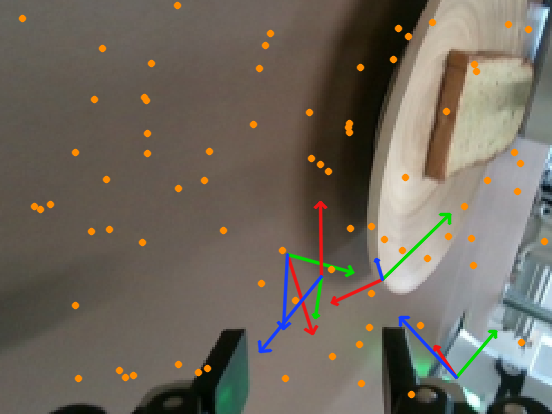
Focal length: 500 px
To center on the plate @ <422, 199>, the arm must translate right.
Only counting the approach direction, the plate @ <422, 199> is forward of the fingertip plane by 312 mm.
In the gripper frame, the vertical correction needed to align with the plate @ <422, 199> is 3 mm up.
